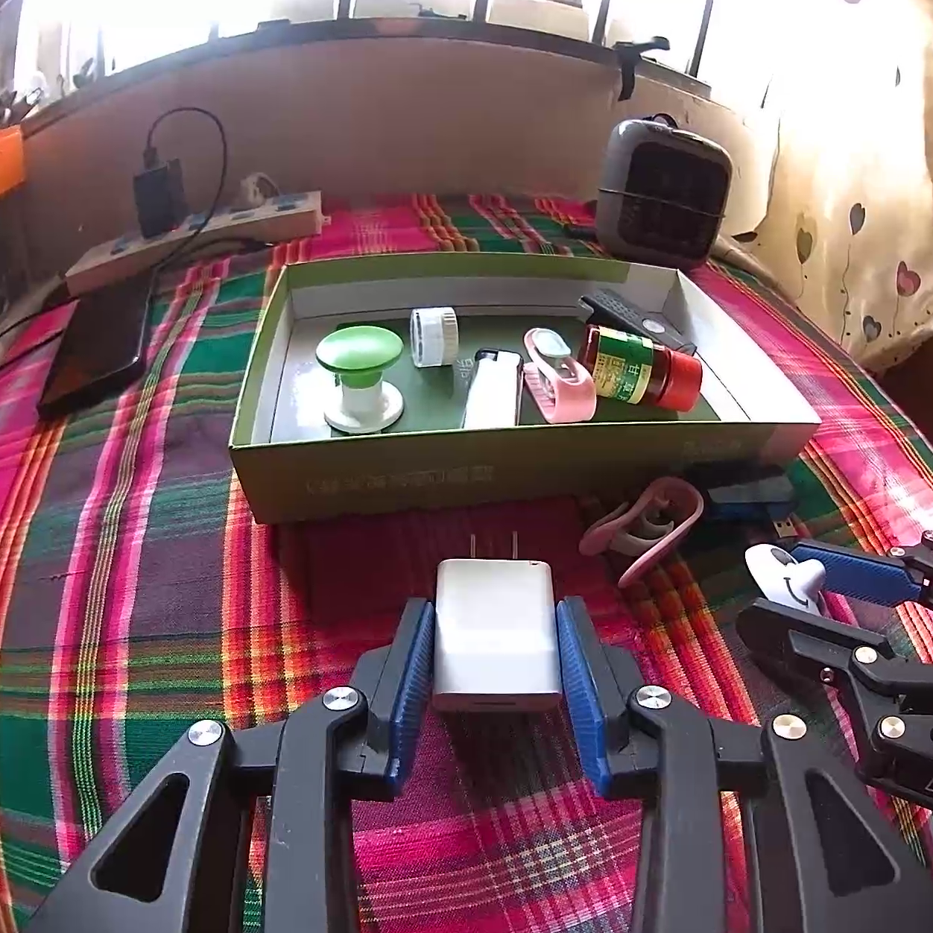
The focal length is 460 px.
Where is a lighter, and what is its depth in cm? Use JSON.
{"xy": [492, 389], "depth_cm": 18.6}
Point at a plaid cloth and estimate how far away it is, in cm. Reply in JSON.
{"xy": [120, 583], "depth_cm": 12.2}
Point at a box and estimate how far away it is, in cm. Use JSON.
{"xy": [492, 471], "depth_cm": 14.8}
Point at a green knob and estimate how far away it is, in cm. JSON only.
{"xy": [360, 378], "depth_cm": 16.1}
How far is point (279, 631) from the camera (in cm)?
12.4
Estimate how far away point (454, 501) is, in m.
0.156
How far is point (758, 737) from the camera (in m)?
0.065
